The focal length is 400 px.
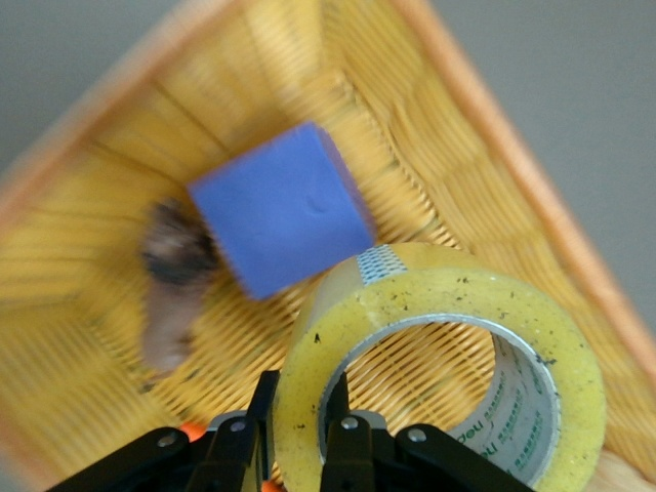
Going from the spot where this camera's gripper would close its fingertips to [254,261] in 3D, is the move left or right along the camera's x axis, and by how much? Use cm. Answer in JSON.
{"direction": "left", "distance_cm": 2.3}

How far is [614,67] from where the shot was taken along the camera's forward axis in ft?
0.732

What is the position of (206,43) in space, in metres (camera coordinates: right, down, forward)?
(-0.052, -0.085, 0.164)

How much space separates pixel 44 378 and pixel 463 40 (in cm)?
30.1

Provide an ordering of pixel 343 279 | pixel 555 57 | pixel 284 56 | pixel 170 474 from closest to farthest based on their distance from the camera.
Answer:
pixel 170 474 → pixel 343 279 → pixel 284 56 → pixel 555 57

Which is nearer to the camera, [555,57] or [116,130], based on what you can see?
[116,130]

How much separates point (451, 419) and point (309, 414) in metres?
0.161

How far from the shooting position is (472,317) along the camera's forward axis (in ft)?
0.393

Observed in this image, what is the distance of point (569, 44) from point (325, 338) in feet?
0.724

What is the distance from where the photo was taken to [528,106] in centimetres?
22.7

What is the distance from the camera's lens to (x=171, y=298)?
0.617ft

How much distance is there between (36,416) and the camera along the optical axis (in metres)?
0.208

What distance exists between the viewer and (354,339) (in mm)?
123

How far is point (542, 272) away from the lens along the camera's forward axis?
0.190 meters

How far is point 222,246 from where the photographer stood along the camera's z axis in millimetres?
178

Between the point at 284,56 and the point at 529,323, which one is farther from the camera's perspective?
the point at 284,56

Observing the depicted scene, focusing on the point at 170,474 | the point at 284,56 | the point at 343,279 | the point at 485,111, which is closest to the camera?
the point at 170,474

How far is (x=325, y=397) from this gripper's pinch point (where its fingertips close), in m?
0.040

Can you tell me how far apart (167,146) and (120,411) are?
0.162 meters

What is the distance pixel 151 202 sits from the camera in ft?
0.733

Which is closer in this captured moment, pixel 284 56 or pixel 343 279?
pixel 343 279

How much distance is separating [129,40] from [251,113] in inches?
3.46

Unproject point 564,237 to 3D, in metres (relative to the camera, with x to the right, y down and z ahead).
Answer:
(0.101, -0.005, 0.171)

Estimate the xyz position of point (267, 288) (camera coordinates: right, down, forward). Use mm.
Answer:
(-29, 19, 182)

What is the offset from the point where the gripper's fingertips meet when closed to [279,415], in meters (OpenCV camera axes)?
(-0.006, -0.004, -0.034)

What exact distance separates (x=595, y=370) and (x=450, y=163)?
108mm

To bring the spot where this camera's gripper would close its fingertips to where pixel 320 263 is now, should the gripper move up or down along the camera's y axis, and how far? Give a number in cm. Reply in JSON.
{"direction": "up", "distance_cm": 5.2}
